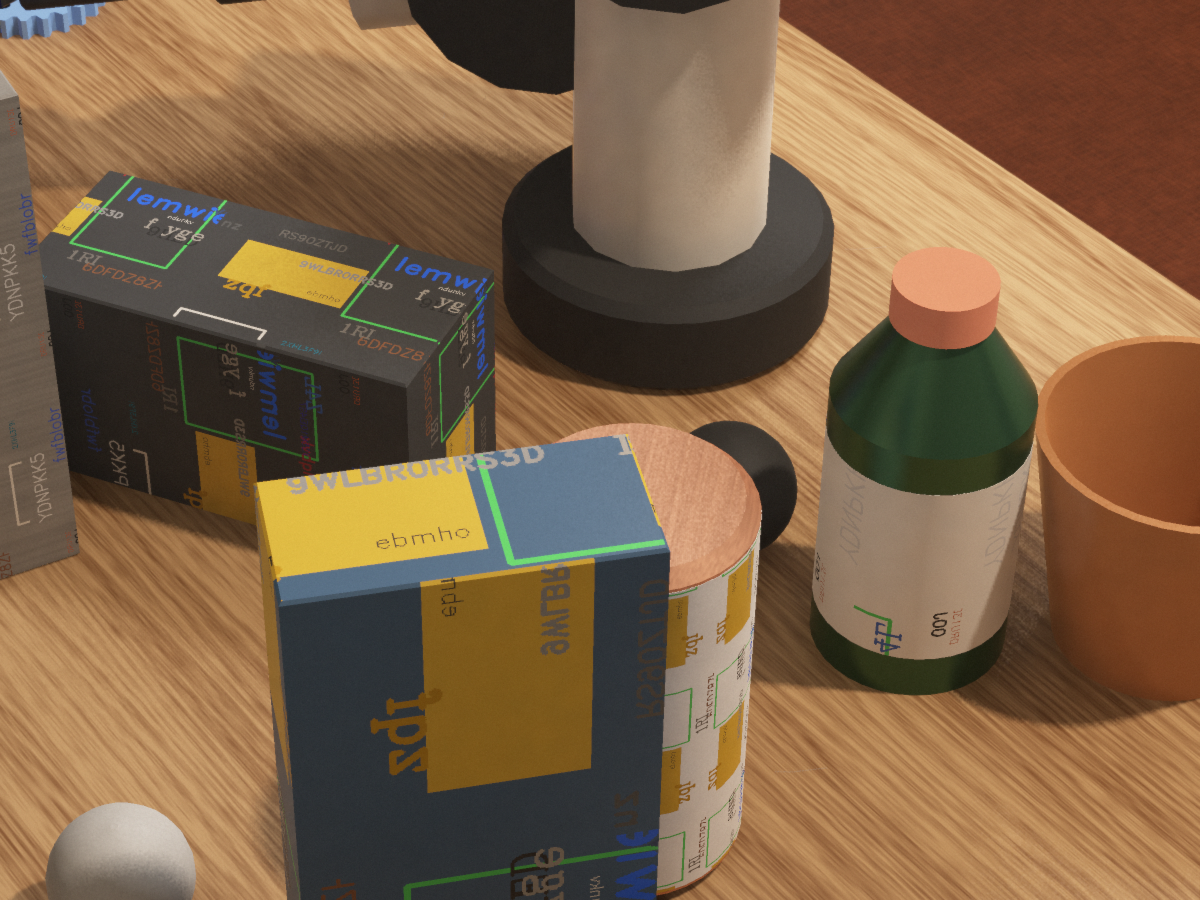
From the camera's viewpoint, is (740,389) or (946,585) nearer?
(946,585)

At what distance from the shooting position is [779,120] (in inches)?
43.41

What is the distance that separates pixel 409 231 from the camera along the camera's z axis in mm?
1044

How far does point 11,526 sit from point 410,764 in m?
0.251

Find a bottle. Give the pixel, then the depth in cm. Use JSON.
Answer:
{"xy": [923, 484], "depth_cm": 81.4}

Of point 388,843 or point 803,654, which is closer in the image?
point 388,843

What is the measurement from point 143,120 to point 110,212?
18.2cm

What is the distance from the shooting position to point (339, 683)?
66.1cm

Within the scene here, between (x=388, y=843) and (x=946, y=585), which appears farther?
(x=946, y=585)

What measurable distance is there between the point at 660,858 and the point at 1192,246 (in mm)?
1740

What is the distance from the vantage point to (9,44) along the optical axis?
1136 mm

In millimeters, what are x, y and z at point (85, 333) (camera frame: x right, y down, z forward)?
(-159, -36, 897)

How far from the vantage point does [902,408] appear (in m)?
0.809

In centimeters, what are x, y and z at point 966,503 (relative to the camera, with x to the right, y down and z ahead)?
(10.3, 1.5, 82.0)

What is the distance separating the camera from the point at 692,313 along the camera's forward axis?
3.131ft

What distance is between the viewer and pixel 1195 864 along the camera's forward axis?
0.817 m

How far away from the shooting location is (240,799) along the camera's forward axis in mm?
831

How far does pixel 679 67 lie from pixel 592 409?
0.121 m
